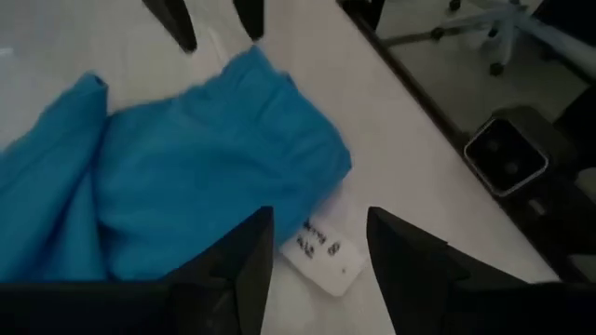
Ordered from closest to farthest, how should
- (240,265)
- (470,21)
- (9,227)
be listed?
(240,265) → (9,227) → (470,21)

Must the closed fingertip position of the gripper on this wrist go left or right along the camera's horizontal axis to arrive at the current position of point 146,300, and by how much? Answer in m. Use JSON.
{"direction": "left", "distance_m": 0.029}

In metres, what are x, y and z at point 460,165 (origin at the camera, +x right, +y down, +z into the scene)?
(0.120, -0.004, 0.225)

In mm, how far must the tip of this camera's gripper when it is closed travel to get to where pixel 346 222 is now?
90

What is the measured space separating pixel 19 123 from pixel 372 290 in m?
0.280

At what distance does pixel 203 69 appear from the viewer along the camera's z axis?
0.886 feet

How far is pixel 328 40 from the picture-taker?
301 mm

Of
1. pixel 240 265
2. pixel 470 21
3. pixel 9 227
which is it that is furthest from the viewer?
pixel 470 21

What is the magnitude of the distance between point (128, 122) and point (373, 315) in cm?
18.9

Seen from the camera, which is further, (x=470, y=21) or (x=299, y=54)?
(x=470, y=21)

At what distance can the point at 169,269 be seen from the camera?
0.483 ft

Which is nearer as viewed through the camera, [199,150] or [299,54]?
[199,150]

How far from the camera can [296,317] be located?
0.537ft

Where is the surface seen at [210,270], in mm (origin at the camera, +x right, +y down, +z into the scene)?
(-19, 21, 64)

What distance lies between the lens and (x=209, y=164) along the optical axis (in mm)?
170

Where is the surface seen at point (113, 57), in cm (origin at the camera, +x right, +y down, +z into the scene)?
(-17.1, -10.3, 27.2)

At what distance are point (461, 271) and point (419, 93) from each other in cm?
23.1

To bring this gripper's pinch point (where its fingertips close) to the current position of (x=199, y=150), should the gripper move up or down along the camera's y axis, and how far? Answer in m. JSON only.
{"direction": "up", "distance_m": 0.031}

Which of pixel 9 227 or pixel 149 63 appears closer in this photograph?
pixel 9 227

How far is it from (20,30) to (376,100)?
0.341 metres

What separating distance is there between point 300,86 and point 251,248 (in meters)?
0.211

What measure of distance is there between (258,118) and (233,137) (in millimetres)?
19

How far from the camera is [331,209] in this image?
0.658 ft

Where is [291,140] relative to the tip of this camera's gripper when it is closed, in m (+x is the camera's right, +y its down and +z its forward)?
(-0.015, -0.036, 0.061)

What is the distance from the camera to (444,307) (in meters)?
0.060

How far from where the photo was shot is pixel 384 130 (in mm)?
240

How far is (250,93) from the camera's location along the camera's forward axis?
0.188 m
